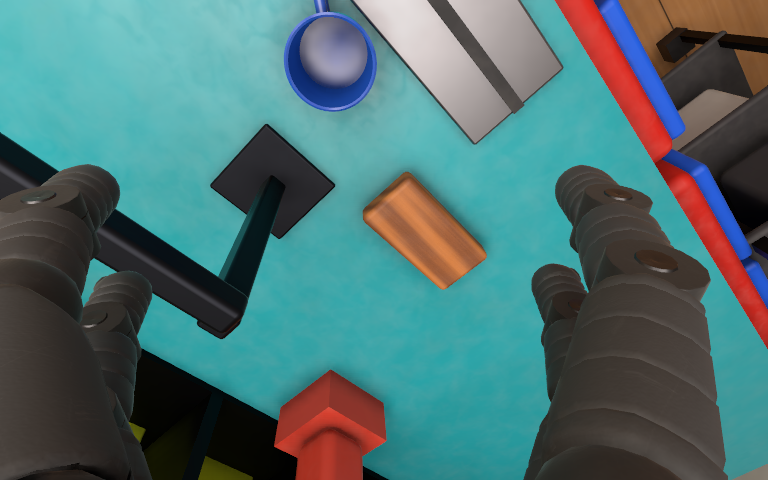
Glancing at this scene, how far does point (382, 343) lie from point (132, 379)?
2.098 ft

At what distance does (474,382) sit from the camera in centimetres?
79.5

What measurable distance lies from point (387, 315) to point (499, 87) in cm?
39.0

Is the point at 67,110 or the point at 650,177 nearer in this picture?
the point at 67,110

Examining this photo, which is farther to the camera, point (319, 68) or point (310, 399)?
point (310, 399)

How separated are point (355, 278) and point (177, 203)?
276 millimetres

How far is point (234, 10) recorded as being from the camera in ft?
1.492

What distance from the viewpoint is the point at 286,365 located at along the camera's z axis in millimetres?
736

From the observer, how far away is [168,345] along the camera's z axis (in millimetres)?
692

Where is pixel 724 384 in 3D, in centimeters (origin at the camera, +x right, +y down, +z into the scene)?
(70.5, 29.9, 85.5)

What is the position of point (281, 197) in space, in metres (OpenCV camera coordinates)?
(-0.130, -0.054, 0.523)

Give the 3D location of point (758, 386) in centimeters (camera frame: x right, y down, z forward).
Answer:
(78.6, 30.8, 86.6)

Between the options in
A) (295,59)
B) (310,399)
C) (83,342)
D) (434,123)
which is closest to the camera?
(83,342)

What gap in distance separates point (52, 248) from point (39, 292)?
0.046 feet

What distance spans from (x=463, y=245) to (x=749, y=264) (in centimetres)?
59.7

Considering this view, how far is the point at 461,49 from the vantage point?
48.4 cm

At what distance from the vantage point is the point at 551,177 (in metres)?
0.586

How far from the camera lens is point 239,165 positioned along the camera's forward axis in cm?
53.6

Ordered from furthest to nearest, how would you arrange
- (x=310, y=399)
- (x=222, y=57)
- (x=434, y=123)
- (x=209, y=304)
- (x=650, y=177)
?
(x=310, y=399) → (x=650, y=177) → (x=434, y=123) → (x=222, y=57) → (x=209, y=304)

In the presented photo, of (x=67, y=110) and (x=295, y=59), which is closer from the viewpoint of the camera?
(x=295, y=59)

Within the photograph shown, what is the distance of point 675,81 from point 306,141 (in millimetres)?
1188

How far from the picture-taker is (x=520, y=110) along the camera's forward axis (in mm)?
534

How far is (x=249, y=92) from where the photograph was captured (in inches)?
19.65
